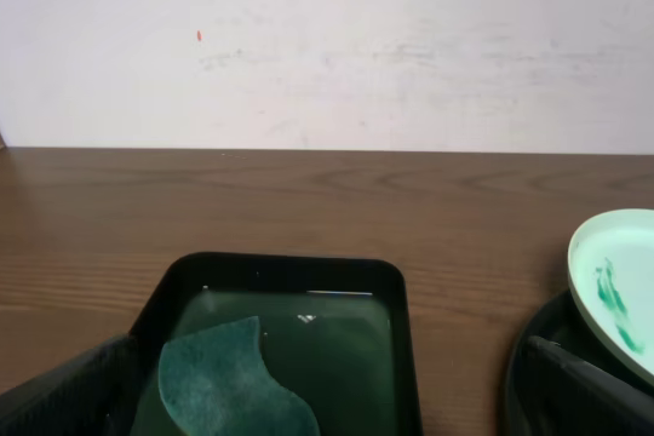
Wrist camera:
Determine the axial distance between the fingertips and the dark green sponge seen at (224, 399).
11.0 cm.
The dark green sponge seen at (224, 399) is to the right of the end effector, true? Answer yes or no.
No.
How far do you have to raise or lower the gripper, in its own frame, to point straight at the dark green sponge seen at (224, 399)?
Down by 14.9 cm.
